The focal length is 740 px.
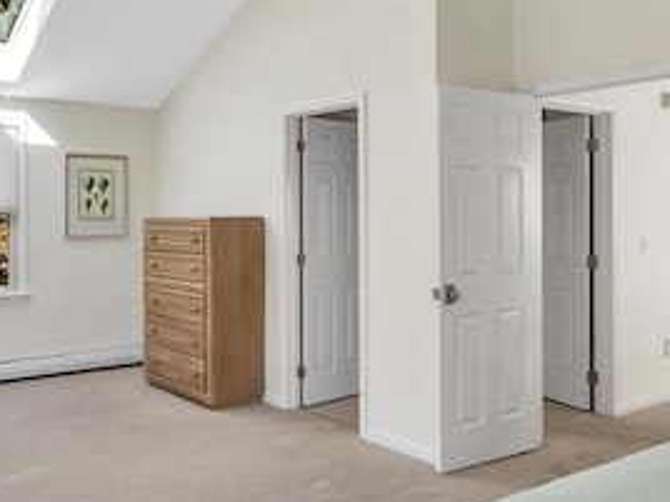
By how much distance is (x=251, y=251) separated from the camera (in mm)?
5069

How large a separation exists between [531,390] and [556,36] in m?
1.93

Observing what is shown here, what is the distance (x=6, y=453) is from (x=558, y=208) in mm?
3851

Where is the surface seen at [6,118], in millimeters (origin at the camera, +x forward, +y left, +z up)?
(5458, 2601, 1049)

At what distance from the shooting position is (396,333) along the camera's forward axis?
13.7ft

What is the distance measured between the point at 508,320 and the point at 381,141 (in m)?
1.20

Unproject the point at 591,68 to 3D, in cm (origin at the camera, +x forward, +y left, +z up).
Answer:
(391, -127, 94)

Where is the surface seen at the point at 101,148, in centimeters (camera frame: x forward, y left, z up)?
(602, 200, 88)

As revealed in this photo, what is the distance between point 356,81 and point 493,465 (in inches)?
87.6

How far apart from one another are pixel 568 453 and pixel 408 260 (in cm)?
137

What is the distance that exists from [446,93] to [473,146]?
0.33 metres

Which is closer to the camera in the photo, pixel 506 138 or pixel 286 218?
pixel 506 138

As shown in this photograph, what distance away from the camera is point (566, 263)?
526 centimetres

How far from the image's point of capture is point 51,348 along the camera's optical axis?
5.79 meters

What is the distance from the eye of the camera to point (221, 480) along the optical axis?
3.62m

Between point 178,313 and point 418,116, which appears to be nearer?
point 418,116

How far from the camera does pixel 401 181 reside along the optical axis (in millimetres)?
4093

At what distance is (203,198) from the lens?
5.73 meters

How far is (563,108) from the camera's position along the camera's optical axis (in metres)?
4.84

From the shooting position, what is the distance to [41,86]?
17.8ft

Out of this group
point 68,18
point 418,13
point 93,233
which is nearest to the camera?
point 418,13

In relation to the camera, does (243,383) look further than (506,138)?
Yes

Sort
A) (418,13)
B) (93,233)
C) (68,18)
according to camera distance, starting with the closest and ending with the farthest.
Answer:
(418,13) → (68,18) → (93,233)
